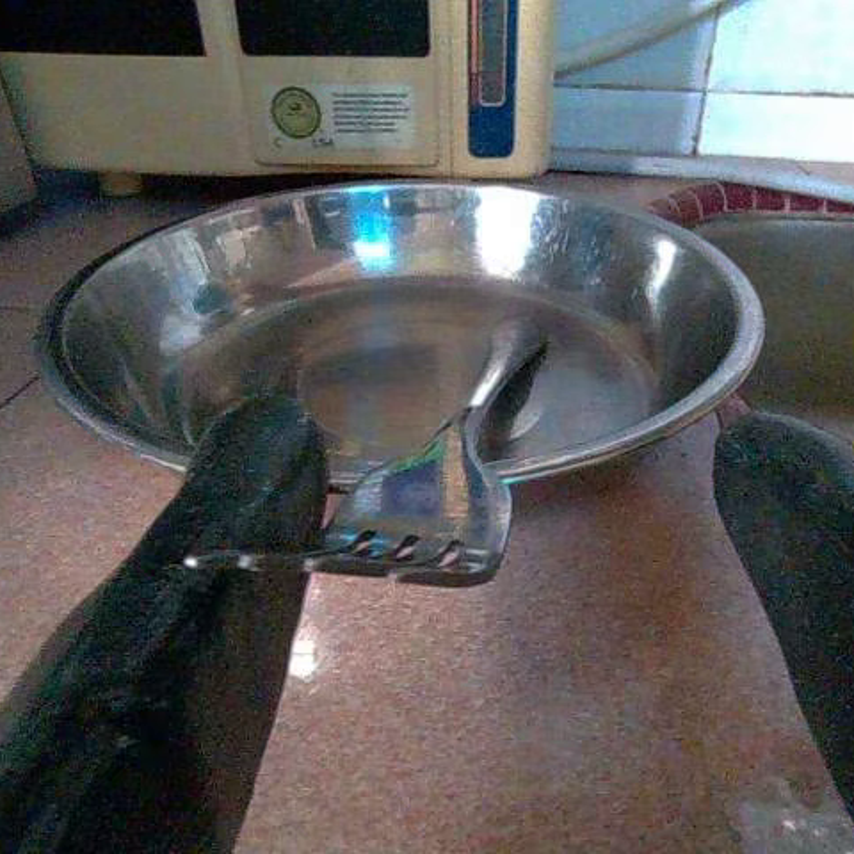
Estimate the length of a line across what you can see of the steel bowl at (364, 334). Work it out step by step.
Physical span ≈ 15.8 cm
Opposite edges: (38, 348), (761, 319)
Apparent span = √((761 - 38)² + (348 - 319)²) = 724 px
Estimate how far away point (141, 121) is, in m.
0.286
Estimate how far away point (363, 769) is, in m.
0.107
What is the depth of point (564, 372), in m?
0.203
